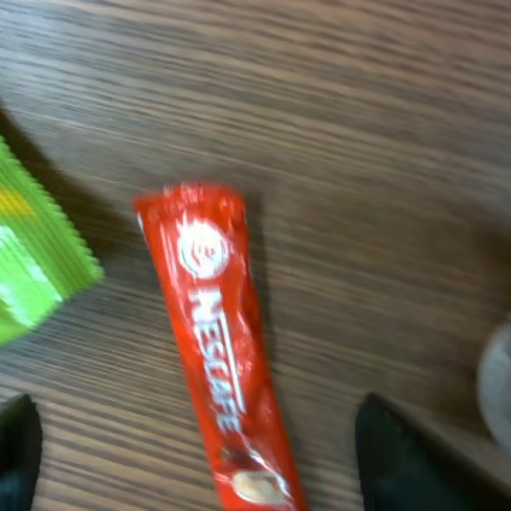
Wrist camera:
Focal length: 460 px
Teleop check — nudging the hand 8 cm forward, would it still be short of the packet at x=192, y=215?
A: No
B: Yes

A

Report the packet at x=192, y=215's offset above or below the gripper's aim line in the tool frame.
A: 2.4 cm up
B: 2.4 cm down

A

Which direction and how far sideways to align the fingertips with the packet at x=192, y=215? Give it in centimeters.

0.3 cm to the left

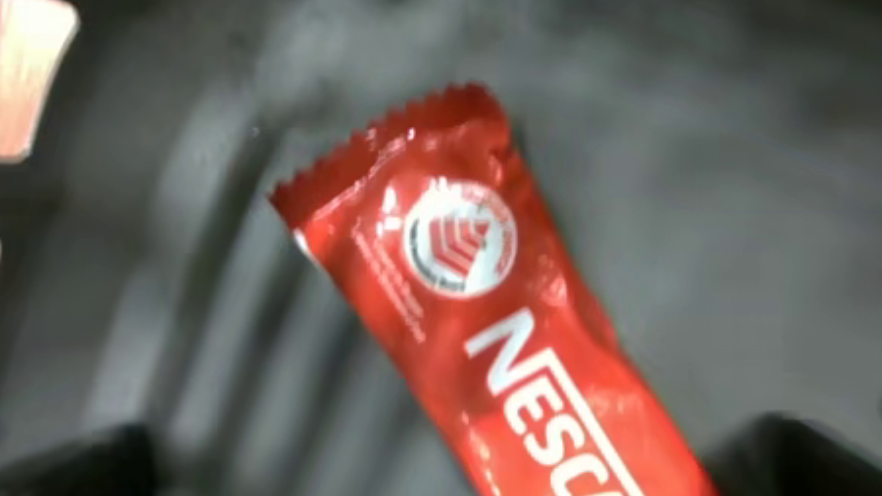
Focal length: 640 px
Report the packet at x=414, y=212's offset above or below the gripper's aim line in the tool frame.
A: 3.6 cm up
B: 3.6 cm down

A

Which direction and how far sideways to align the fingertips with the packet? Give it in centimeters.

0.7 cm to the left

